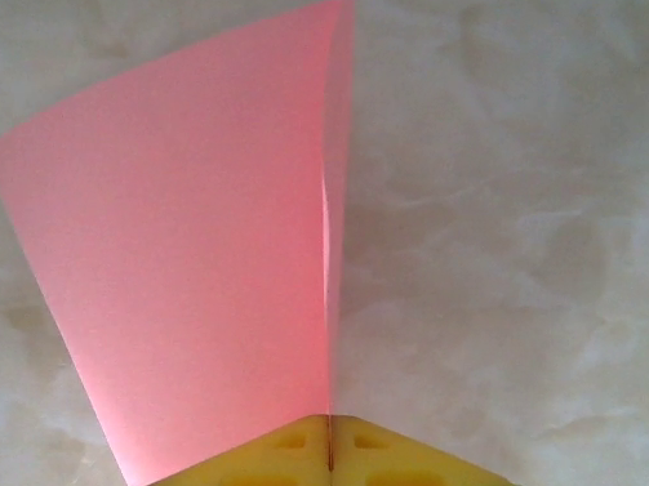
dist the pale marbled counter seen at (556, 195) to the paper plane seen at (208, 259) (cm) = 10.5
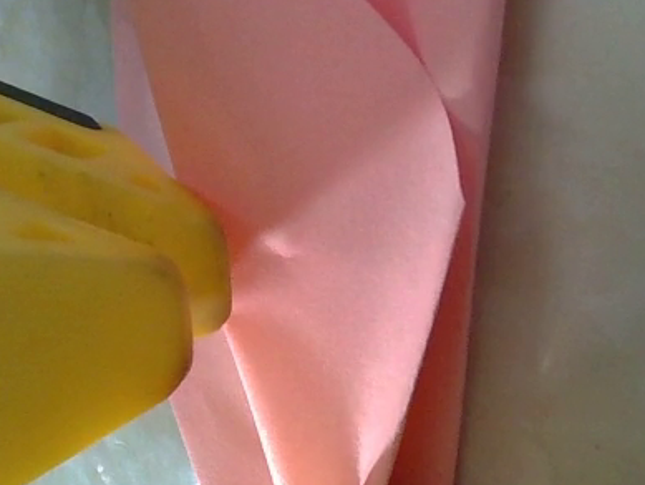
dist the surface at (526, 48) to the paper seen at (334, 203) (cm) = 3.2
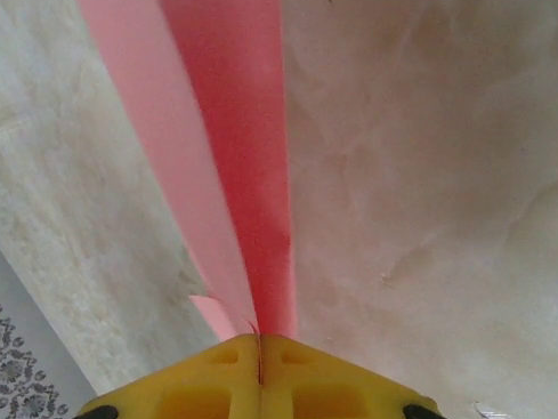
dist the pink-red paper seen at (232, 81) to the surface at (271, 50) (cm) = 1.8
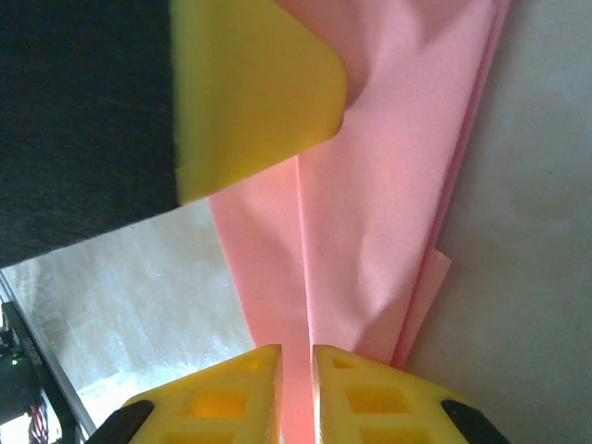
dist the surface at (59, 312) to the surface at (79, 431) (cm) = 10.2
